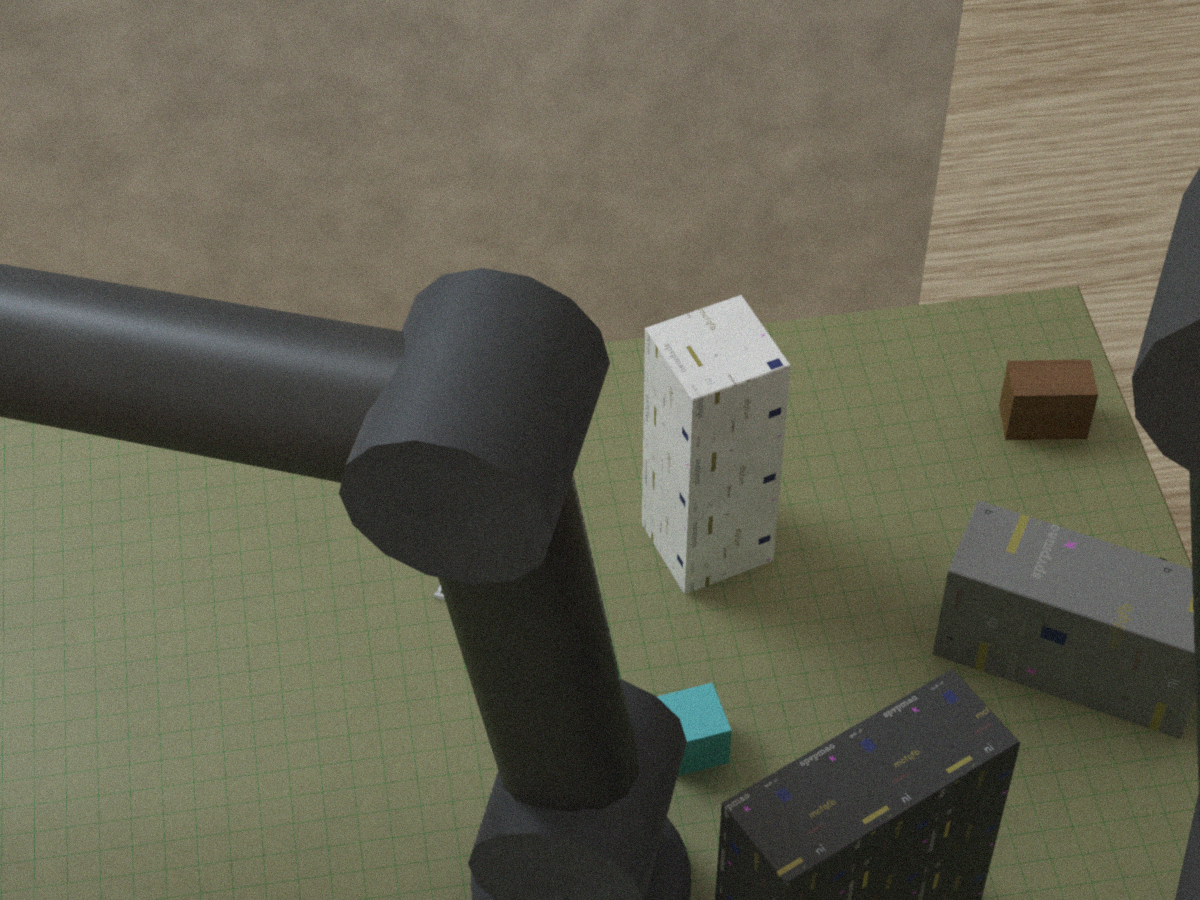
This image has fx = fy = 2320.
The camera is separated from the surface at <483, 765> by 1.46 m.
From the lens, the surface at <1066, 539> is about 1.46 m away.
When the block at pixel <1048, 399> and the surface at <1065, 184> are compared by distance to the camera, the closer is the block at pixel <1048, 399>.
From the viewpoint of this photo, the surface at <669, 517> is 1.52 m away.
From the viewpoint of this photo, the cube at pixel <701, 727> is 1.43 m away.
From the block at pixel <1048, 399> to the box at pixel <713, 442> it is 0.29 m.
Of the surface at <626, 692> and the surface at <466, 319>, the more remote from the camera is the surface at <626, 692>.
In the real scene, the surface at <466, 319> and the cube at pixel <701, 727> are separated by 0.46 m, point to point.
